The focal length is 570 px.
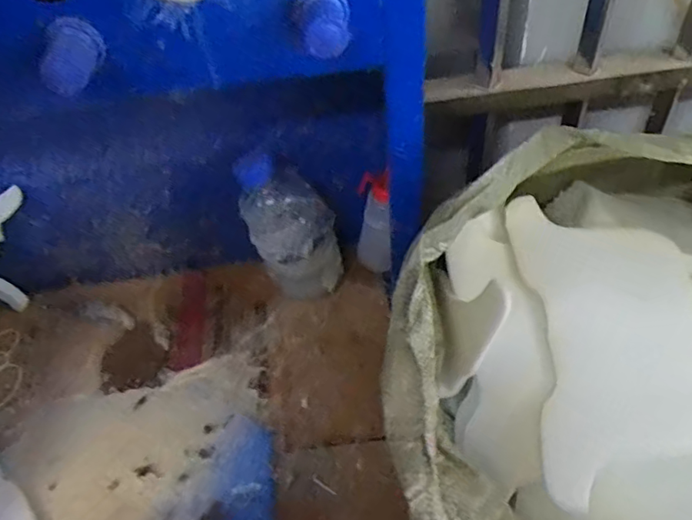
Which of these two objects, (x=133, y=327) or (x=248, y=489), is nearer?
(x=248, y=489)

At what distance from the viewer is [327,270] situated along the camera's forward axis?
0.64 metres

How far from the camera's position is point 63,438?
0.56 meters

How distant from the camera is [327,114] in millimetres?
550

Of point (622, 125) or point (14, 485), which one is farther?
point (622, 125)

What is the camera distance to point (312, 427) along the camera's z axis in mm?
548

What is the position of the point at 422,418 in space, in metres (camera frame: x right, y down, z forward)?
(0.048, 0.100, 0.359)

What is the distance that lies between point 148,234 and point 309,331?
217mm

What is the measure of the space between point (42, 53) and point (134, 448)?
36.3cm

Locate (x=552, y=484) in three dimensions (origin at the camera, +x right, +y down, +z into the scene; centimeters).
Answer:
(15.4, 16.8, 42.4)

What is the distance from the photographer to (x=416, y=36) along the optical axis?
0.40m

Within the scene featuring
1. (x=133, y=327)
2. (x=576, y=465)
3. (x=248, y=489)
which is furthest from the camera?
(x=133, y=327)

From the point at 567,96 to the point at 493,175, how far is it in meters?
0.25

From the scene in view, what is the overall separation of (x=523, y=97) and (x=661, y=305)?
0.26m

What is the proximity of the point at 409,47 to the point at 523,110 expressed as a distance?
0.834 ft

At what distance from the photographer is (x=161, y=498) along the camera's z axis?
0.51 metres

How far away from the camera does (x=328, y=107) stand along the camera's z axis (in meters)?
0.54

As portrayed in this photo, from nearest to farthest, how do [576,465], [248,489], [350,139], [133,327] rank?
[576,465] → [248,489] → [350,139] → [133,327]

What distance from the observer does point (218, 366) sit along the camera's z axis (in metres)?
0.60

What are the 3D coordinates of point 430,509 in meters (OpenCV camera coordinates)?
(0.050, 0.146, 0.331)

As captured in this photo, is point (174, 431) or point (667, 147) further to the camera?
point (174, 431)

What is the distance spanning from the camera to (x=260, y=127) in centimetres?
53.5

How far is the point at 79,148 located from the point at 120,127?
1.97 inches
